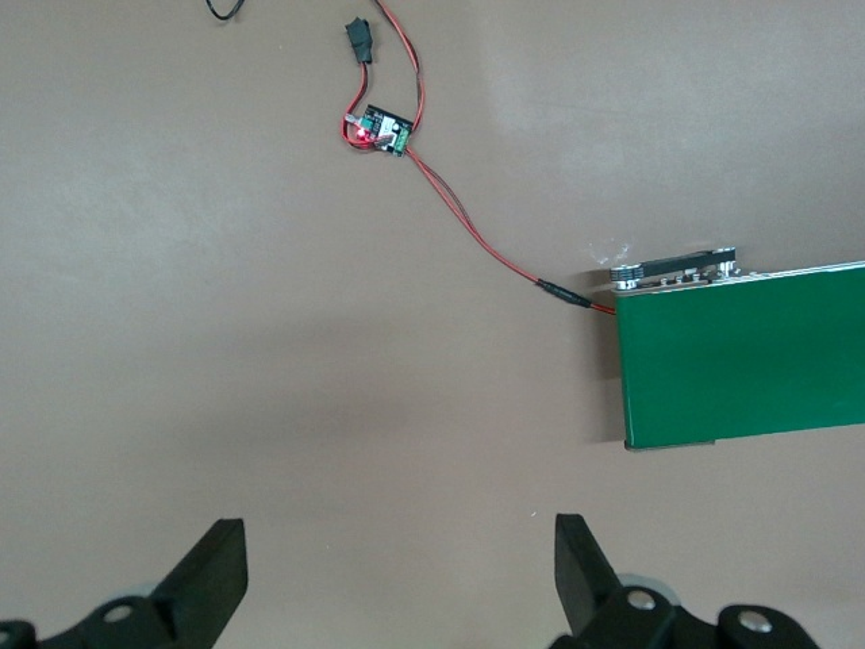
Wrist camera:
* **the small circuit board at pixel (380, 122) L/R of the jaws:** left
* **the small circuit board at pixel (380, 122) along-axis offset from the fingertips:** 0.374 m
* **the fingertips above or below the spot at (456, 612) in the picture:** above
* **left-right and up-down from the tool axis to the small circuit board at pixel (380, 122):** left: 0.046 m, up: 0.236 m
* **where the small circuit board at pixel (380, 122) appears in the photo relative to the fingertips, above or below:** above
